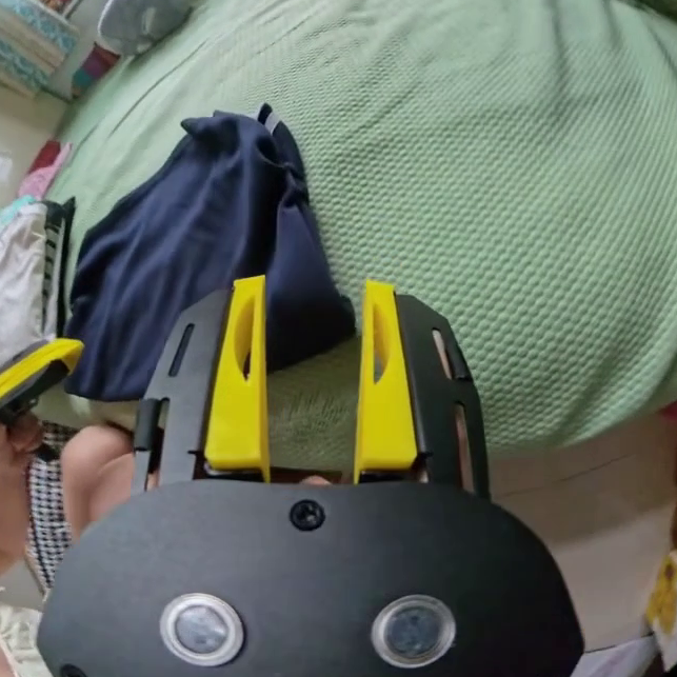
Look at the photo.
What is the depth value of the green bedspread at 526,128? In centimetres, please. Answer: Approximately 16.8 centimetres.
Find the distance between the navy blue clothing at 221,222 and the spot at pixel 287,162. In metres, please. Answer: My estimate is 0.092 metres.
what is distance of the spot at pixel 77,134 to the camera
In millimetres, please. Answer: I'd say 705 millimetres.
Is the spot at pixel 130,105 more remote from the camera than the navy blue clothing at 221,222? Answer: Yep.
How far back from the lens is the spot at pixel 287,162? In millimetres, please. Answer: It's about 226 millimetres away.
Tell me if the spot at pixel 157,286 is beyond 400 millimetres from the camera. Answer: Nope.
